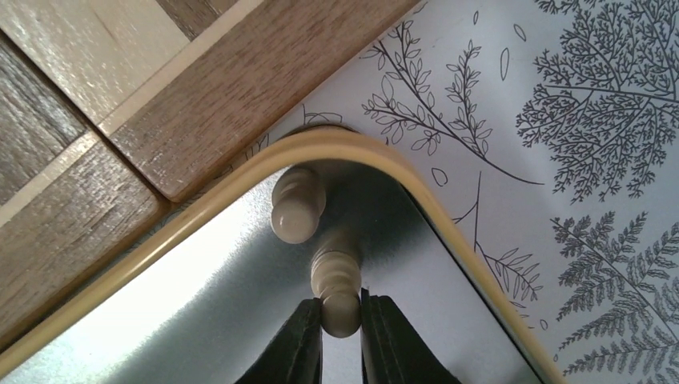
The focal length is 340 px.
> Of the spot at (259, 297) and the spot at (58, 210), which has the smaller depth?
the spot at (58, 210)
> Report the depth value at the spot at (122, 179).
approximately 8.0 cm
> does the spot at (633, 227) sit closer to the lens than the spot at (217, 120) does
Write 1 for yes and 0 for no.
0
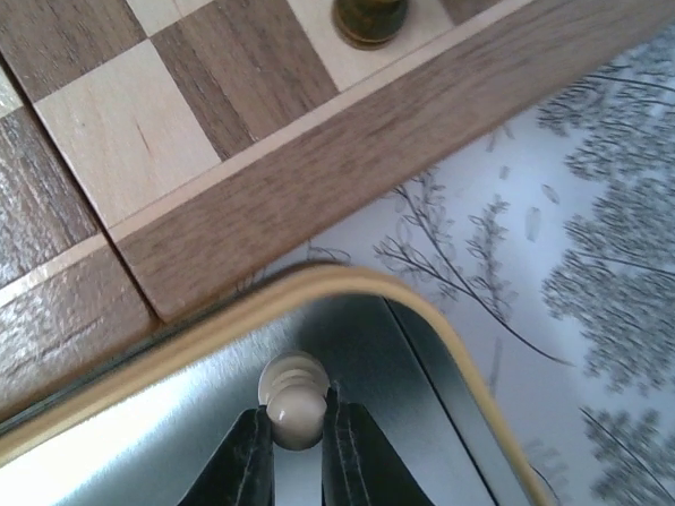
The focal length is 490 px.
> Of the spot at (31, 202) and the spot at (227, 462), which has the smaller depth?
the spot at (227, 462)
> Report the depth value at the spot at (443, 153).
approximately 11.1 cm
